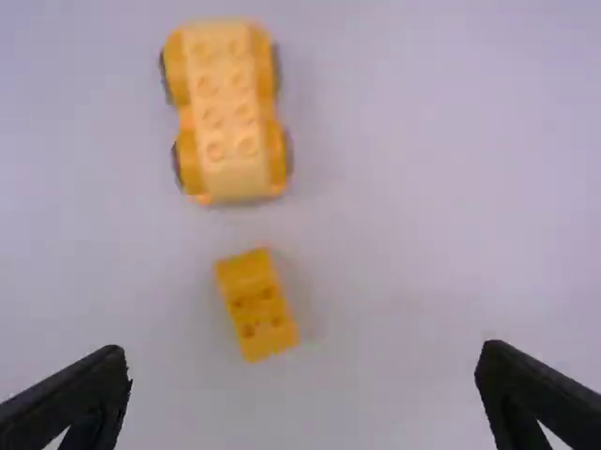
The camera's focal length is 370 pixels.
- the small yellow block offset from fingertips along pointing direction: 9.3 cm.
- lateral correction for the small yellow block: Left by 2.6 cm.
